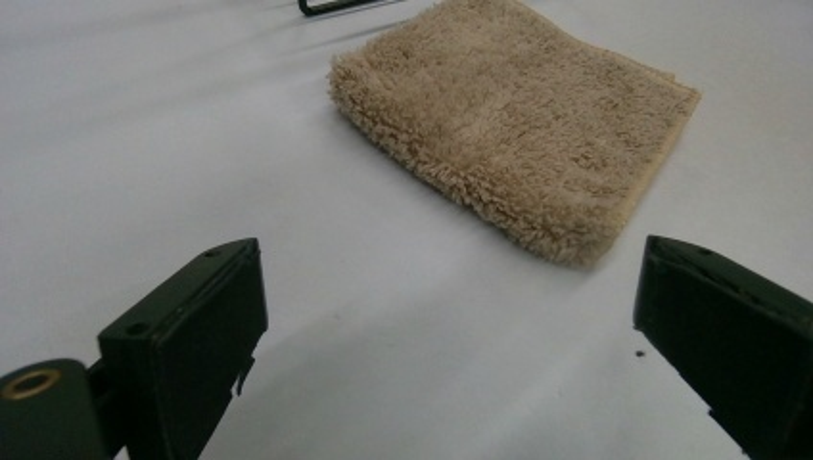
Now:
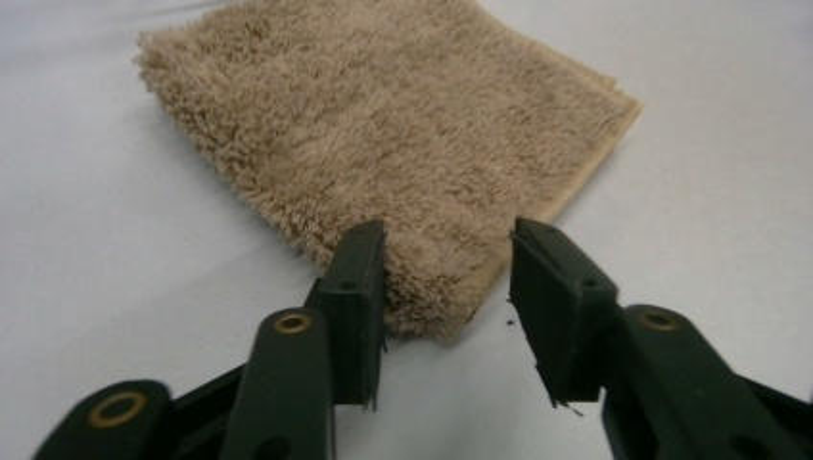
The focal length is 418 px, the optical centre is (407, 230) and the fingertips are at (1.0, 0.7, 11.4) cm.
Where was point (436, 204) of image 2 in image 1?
[565, 167]
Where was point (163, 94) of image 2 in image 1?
[354, 98]
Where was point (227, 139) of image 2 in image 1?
[407, 127]
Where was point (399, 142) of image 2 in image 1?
[530, 125]
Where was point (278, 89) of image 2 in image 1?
[433, 91]
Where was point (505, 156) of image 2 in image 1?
[606, 133]
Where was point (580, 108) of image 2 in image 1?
[653, 96]
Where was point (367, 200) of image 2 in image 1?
[519, 164]
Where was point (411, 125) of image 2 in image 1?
[535, 113]
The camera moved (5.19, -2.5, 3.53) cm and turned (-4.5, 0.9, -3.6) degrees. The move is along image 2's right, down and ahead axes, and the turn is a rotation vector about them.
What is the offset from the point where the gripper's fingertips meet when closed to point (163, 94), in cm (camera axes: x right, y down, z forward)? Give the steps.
Same point in image 1: (354, 98)
Lens distortion: small
With the camera's turn undone = (354, 98) rotated by (4.5, -0.9, 3.6) degrees = (355, 57)
Parallax in x = 355 − 163 = 192 px
Pixels from centre = 355 − 407 = -52 px
Depth = (focal length × move right − pixels from centre × move ahead) ÷ parallax = (418 × 5.19 − (-52) × 3.53) ÷ 192 = (2169.42 − (-183.56)) ÷ 192 = 2352.98 ÷ 192 = 12.3 cm
Right of the camera = (x − centre x) × depth ÷ focal length = (163 − 407) × 12.3 ÷ 418 = -7.2 cm
Down from the camera = (y − centre y) × depth ÷ focal length = (94 − 230) × 12.3 ÷ 418 = -4.0 cm
From the fingertips = (right, down, depth) − fingertips = (-7.2, -4.0, 12.3) − (1.0, 0.7, 11.4) = (-8.2, -4.7, 0.9) cm
Is that point where the fingertips would close? no
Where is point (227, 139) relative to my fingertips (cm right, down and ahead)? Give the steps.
Same point in image 1: (407, 127)
Lens distortion: small
With the camera's turn undone = (407, 127) rotated by (4.5, -0.9, 3.6) degrees = (408, 91)
Parallax in x = 408 − 227 = 181 px
Pixels from centre = 408 − 407 = 1 px
Depth = (focal length × move right − pixels from centre × move ahead) ÷ parallax = (418 × 5.19 − 1 × 3.53) ÷ 181 = (2169.42 − 3.53) ÷ 181 = 2165.89 ÷ 181 = 12.0 cm
Right of the camera = (x − centre x) × depth ÷ focal length = (227 − 407) × 12.0 ÷ 418 = -5.2 cm
Down from the camera = (y − centre y) × depth ÷ focal length = (139 − 230) × 12.0 ÷ 418 = -2.6 cm
From the fingertips = (right, down, depth) − fingertips = (-5.2, -2.6, 12.0) − (1.0, 0.7, 11.4) = (-6.2, -3.3, 0.6) cm
Is that point where the fingertips would close? no
